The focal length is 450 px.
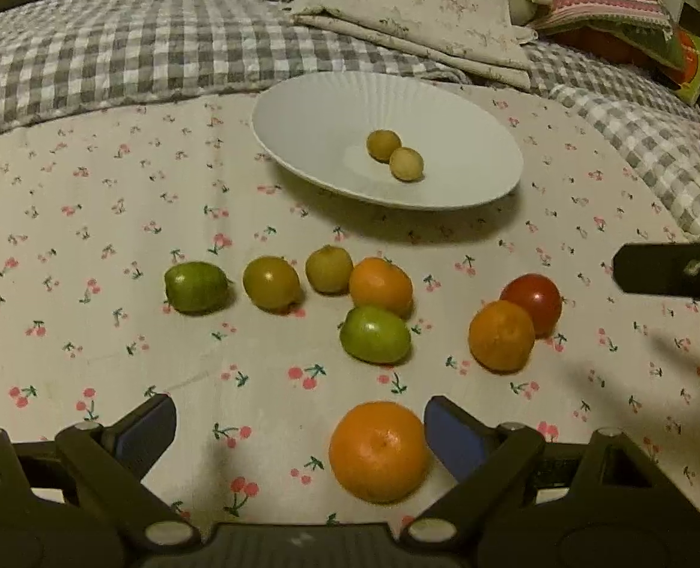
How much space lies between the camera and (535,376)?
0.235 m

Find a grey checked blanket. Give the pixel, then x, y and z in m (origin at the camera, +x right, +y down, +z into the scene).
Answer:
(113, 54), at (-0.241, -0.246, 0.378)

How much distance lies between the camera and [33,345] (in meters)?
0.205

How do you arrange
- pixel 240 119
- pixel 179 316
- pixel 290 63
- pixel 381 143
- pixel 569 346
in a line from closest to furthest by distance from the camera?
pixel 179 316 < pixel 569 346 < pixel 381 143 < pixel 240 119 < pixel 290 63

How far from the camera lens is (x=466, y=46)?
19.57 inches

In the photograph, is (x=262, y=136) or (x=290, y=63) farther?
(x=290, y=63)

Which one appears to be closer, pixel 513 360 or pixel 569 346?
pixel 513 360

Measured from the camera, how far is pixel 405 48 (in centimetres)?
46.9

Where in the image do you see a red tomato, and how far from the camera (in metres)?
(533, 302), 0.241 metres

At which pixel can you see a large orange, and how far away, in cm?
(378, 451), 16.6 cm

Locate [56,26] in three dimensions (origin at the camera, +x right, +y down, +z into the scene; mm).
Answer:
(-370, -345, 418)

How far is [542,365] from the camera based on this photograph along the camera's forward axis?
9.52 inches

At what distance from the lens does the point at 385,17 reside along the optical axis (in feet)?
1.545

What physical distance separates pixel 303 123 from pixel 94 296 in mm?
215

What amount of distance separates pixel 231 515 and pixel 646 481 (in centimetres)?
15.8

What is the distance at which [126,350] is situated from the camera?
21.2 centimetres

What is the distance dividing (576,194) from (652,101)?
445mm

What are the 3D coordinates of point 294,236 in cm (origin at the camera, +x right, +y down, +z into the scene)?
(-3.6, -3.1, 28.8)

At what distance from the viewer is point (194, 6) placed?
0.493 m

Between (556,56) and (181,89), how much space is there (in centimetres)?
52.7

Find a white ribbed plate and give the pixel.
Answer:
[306,127]
